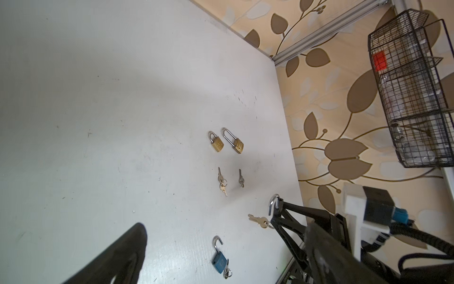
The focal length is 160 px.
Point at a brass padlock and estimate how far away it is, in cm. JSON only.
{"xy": [216, 143], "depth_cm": 35.2}
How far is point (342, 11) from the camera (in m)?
0.562
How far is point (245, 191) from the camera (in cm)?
40.6
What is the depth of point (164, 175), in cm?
26.3
